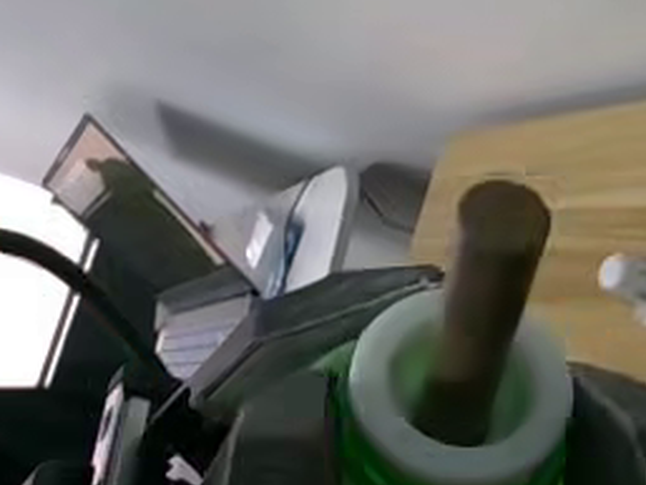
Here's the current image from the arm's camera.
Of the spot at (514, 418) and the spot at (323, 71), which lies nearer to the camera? the spot at (514, 418)
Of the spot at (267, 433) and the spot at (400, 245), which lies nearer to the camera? the spot at (267, 433)
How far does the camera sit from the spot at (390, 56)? 21.8 inches
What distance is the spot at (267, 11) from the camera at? 21.2 inches
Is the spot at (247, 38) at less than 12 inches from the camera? no
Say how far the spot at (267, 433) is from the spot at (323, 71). 21.5 inches
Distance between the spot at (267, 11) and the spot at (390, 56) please 2.9 inches
